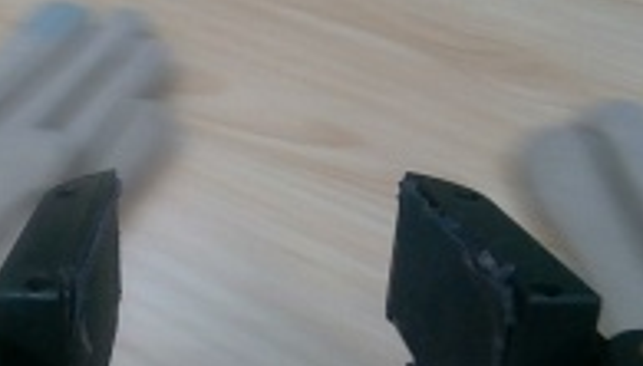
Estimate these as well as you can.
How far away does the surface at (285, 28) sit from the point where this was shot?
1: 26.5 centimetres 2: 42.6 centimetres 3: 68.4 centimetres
1
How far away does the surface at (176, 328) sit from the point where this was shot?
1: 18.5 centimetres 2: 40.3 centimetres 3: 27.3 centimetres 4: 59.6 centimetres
1
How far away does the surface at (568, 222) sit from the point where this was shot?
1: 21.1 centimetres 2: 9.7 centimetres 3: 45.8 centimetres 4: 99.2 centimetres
1
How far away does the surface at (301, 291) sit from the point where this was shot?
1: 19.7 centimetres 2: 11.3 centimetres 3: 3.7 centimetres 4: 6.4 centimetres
1
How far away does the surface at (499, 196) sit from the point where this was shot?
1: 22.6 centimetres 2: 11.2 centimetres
1
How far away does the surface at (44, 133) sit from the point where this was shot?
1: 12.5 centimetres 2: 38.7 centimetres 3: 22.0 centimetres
3
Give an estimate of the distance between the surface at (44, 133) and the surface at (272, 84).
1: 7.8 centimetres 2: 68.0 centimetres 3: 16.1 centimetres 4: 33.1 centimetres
1
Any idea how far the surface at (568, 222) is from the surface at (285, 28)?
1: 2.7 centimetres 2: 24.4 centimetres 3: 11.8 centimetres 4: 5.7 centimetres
3
